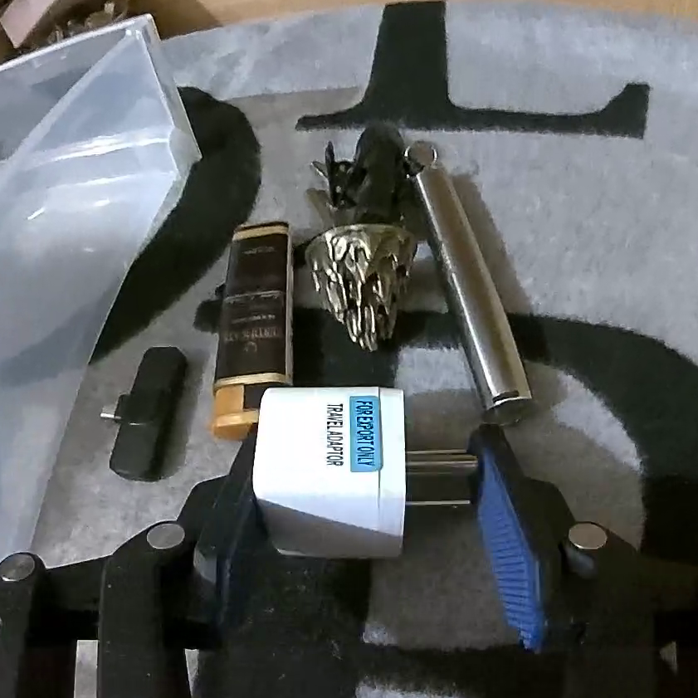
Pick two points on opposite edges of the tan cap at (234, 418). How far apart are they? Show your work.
Physical size ≈ 1.6 cm
Edges: (232, 439), (238, 384)
Apparent size = √((238 − 232)² + (439 − 384)²) = 55 px
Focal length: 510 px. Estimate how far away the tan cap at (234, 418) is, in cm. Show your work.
Depth = focal length × physical size ÷ apparent size = 510 × 1.6 ÷ 55 = 14.8 cm
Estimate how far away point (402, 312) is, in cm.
16.0
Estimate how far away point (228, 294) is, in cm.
16.2
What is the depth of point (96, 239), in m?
0.169
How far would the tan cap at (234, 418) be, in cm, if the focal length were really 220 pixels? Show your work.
Depth = focal length × physical size ÷ apparent size = 220 × 1.6 ÷ 55 = 6.4 cm
